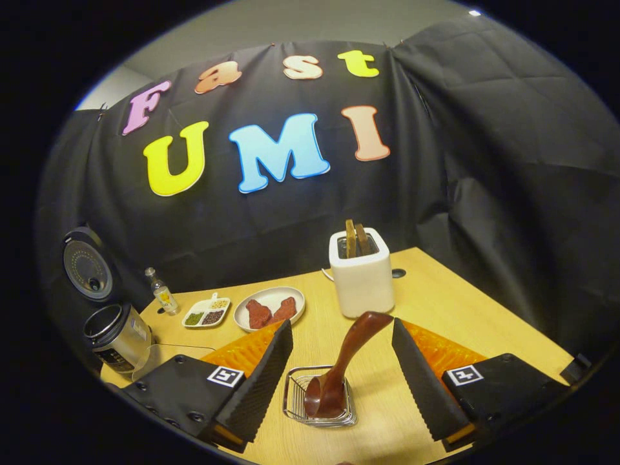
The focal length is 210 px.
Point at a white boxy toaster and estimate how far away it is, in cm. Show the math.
Position in the image: (361, 273)
Endpoints: (333, 277), (390, 267)
Size in the image = √((390 - 333)² + (277 - 267)²) = 58 px
True size ≈ 11.5 cm
Distance = focal length · true size / size in the image = 210 · 11.5 / 58 = 41.6 cm
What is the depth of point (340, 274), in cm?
40.0
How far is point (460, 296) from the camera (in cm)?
41.8
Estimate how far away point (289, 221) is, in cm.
82.4
